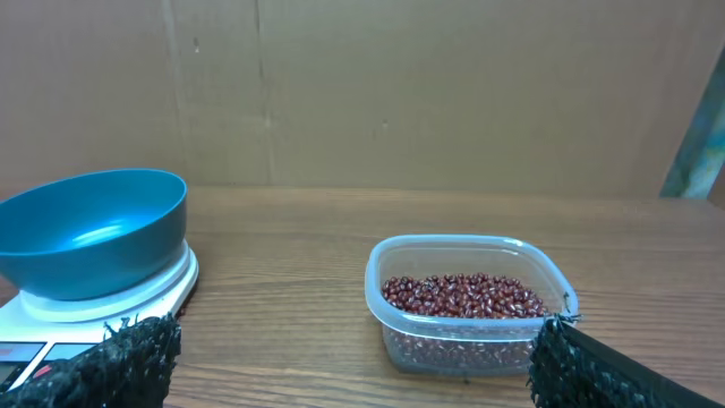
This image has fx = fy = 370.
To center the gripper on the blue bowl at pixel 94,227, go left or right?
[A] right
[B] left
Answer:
B
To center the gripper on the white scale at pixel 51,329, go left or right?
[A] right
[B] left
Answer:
B
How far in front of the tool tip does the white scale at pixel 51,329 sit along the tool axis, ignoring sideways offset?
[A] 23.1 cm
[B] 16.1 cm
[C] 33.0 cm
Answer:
B
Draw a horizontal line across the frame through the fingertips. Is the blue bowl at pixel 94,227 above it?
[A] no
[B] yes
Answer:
B
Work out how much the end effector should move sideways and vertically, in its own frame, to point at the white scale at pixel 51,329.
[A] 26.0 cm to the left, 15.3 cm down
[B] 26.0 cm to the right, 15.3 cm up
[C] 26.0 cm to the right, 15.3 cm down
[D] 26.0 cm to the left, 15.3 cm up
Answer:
A
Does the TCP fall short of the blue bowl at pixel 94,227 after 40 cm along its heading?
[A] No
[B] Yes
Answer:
A
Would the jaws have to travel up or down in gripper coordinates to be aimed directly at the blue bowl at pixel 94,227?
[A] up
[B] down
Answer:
B
